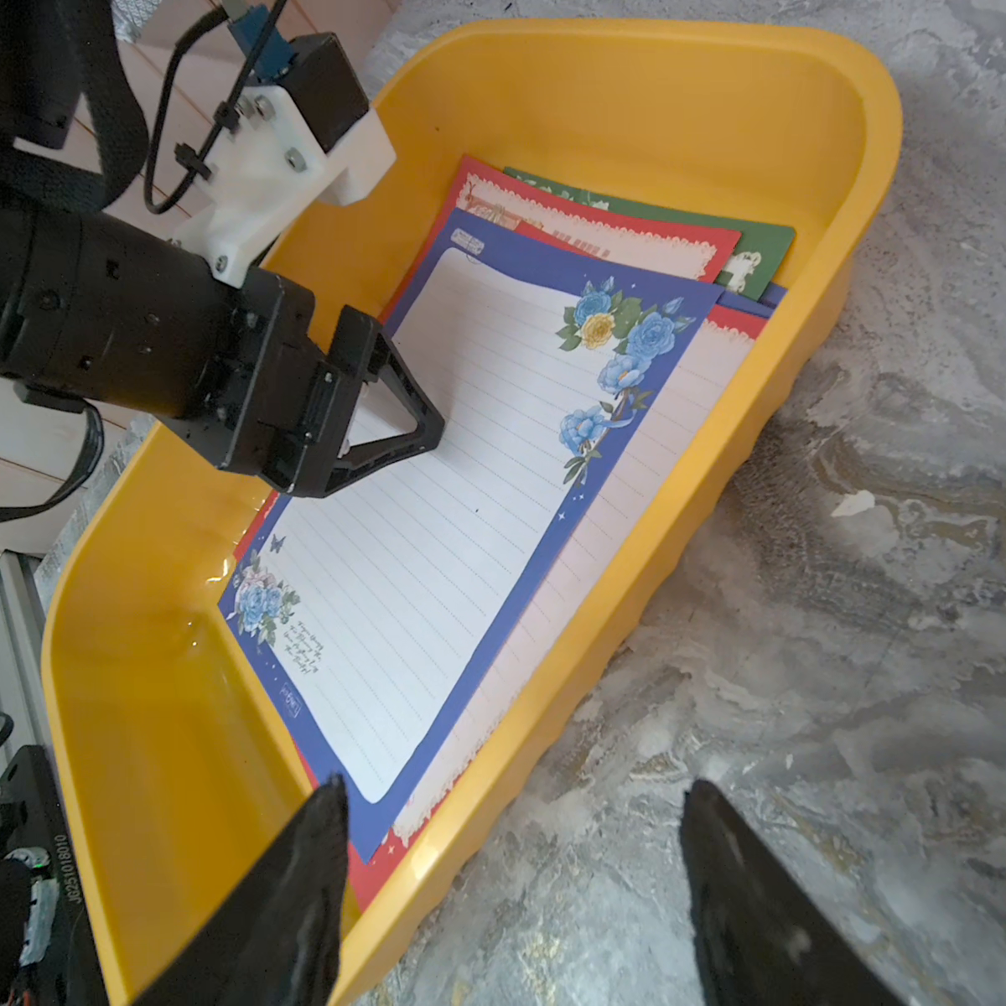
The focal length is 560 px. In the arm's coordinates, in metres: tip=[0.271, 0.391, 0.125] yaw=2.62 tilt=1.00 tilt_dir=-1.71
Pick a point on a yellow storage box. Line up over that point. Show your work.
Yellow storage box: pixel (736, 120)
Where the gripper would land: (684, 797)
Gap right in the picture ≈ 0.054 m
Gap up in the picture ≈ 0.205 m
Picture right, in the arm's axes = (cos(yaw), sin(yaw)) = (cos(2.62), sin(2.62)) = (-0.867, 0.498)
Picture up, in the arm's axes = (-sin(yaw), cos(yaw)) = (-0.498, -0.867)
Move = gap right × picture right + gap up × picture up = 0.054 × (-0.867, 0.498) + 0.205 × (-0.498, -0.867) = (-0.149, -0.151) m
New position = tip + move = (0.271, 0.391) + (-0.149, -0.151) = (0.122, 0.240) m
Distance to move = √((-0.149)² + (-0.151)²) = 0.212 m
Lined up before the move (within 0.02 m)? 0.212 ≥ 0.02, so no
